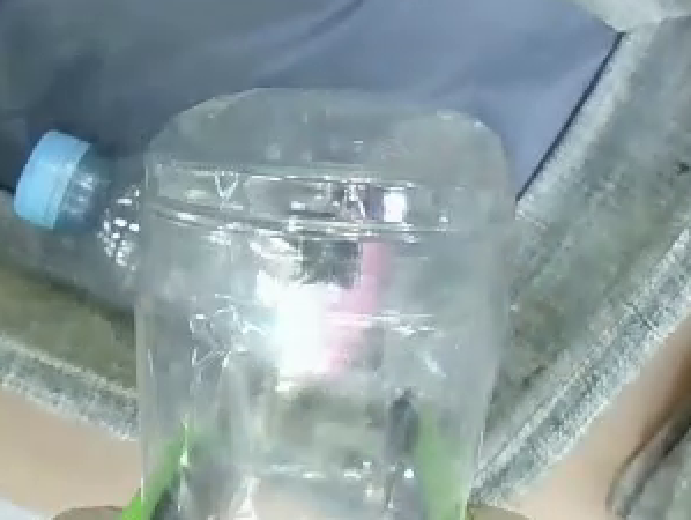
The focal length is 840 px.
1. Determine whether pixel <280, 63> or pixel <273, 417> is closer to the camera.
Of pixel <273, 417> and pixel <280, 63>, the one nearer the lens is pixel <273, 417>.
2. need distance pixel <578, 176> to pixel <280, 63>
Roughly is fine.
The real-world distance between pixel <578, 176> and pixel <280, 63> is approximately 12cm.
3. Check: pixel <578, 176> nearer than 20cm to camera? Write 1 for yes and 0 for no.
0
